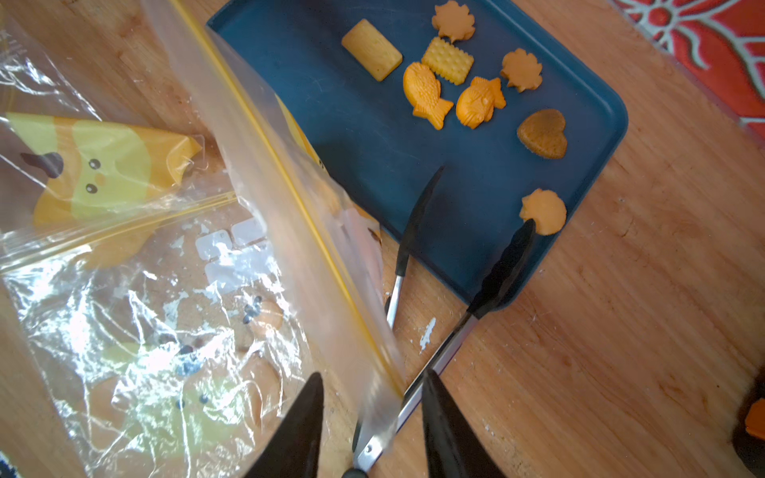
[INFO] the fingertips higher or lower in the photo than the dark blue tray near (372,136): lower
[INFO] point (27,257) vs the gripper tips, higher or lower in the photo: higher
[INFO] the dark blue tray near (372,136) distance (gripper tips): 22.0 cm
